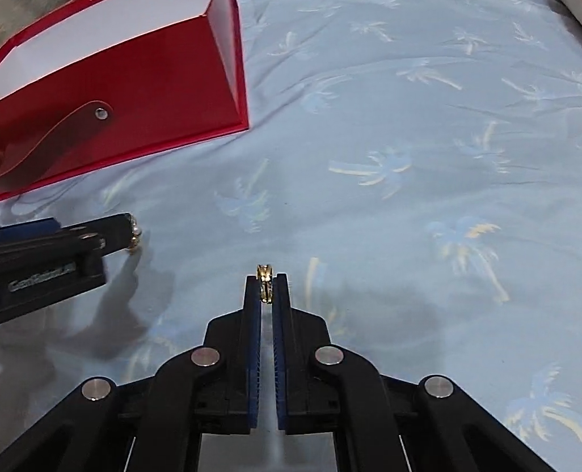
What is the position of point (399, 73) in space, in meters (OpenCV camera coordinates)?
(0.091, -0.131, 0.257)

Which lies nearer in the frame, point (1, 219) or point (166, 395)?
point (166, 395)

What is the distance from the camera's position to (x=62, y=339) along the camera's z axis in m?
0.17

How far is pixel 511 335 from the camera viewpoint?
5.61 inches

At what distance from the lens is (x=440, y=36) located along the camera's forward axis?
0.28 meters

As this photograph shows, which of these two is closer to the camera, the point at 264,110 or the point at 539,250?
the point at 539,250

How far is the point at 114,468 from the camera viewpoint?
0.186 ft

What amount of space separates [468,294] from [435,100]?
0.15m

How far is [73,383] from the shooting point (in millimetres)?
159

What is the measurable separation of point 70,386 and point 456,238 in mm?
228

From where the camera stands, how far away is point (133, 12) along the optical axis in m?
0.35

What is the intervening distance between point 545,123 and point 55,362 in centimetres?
37.4

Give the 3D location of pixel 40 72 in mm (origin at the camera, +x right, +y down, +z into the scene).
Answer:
(-368, -233, 379)

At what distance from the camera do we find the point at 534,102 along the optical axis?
8.68 inches

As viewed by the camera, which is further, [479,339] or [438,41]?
[438,41]

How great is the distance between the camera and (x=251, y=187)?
21.6 cm

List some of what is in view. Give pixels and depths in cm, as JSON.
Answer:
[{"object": "light blue palm-print cloth", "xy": [464, 161], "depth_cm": 20.1}, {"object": "box", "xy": [107, 87], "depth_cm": 19.8}]

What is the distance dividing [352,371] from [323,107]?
0.686 ft
